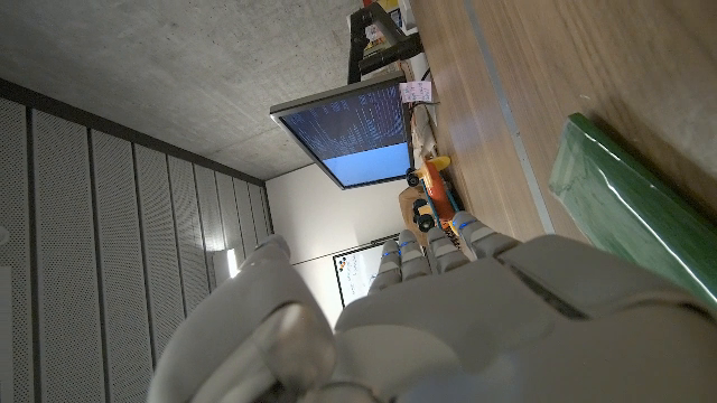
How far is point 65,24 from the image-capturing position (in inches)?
35.37

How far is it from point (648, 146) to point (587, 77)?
0.054 m

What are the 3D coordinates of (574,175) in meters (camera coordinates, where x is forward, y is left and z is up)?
(0.173, -0.149, 0.025)

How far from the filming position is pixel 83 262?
3.588 ft

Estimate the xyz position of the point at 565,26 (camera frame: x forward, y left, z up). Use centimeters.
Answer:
(16.5, -13.6, 11.5)

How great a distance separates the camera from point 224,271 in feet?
5.637

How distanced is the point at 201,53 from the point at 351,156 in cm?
86.2

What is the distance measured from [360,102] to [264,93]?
1.038 meters

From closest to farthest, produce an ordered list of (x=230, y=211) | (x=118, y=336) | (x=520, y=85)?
(x=520, y=85)
(x=118, y=336)
(x=230, y=211)

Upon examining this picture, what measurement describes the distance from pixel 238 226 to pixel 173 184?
55.2cm

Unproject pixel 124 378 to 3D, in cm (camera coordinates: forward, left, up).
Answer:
(111.4, 105.3, -68.1)

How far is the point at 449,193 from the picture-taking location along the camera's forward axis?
0.827 meters

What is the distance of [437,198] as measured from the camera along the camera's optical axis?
837mm

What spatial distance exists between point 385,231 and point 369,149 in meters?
1.376

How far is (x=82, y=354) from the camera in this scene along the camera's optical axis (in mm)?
1017

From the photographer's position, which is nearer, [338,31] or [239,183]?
[338,31]

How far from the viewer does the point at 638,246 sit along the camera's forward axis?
0.141 metres

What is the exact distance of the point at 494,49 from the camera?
264 millimetres

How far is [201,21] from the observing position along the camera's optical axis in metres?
1.006

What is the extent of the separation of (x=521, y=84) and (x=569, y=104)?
0.065 meters

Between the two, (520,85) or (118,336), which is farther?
(118,336)

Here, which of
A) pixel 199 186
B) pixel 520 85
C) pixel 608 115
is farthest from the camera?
pixel 199 186
